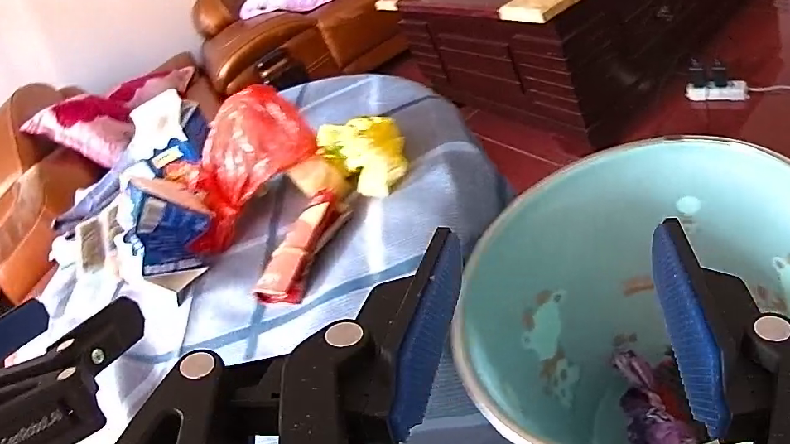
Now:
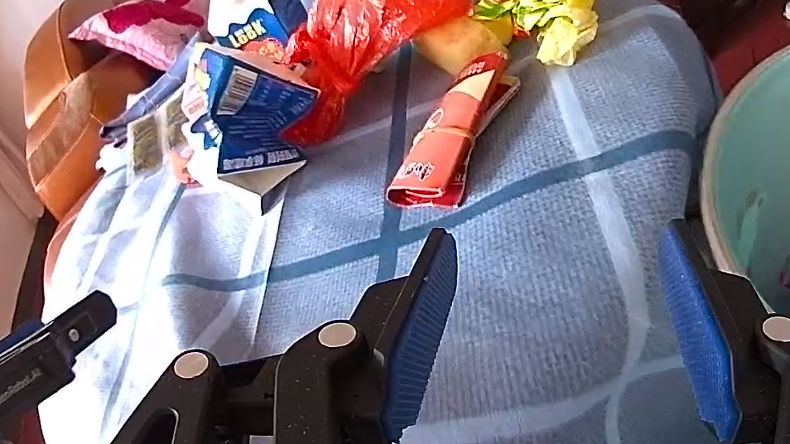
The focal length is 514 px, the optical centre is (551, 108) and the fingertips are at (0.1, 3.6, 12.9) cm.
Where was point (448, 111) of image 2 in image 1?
[293, 234]
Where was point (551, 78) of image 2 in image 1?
[368, 207]
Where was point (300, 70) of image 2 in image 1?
[201, 195]
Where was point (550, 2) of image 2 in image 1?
[355, 153]
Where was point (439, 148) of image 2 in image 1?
[285, 263]
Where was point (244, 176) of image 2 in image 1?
[162, 278]
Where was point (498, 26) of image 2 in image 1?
[338, 163]
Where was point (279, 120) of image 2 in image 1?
[185, 236]
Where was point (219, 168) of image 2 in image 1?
[143, 272]
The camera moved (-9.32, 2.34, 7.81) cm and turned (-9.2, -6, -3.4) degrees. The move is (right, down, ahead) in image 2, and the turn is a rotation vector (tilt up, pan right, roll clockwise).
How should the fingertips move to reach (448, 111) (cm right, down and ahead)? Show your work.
In image 1: (293, 234)
Lens distortion: too large to triangulate
Depth by eye ≈ 26.5 cm
Right of the camera = (x − centre x) × depth ÷ focal length = (448 − 551) × 26.5 ÷ 514 = -5.3 cm
Down from the camera = (y − centre y) × depth ÷ focal length = (111 − 108) × 26.5 ÷ 514 = 0.2 cm
From the fingertips = (right, down, depth) − fingertips = (-5.3, 0.2, 26.5) − (0.1, 3.6, 12.9) = (-5.4, -3.4, 13.6) cm
Between the fingers? no
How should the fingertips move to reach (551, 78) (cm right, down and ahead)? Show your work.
In image 1: (368, 207)
Lens distortion: too large to triangulate
Depth by eye ≈ 28.4 cm
Right of the camera = (x − centre x) × depth ÷ focal length = (551 − 551) × 28.4 ÷ 514 = 0.0 cm
Down from the camera = (y − centre y) × depth ÷ focal length = (78 − 108) × 28.4 ÷ 514 = -1.7 cm
From the fingertips = (right, down, depth) − fingertips = (0.0, -1.7, 28.4) − (0.1, 3.6, 12.9) = (-0.1, -5.3, 15.5) cm
Between the fingers? no
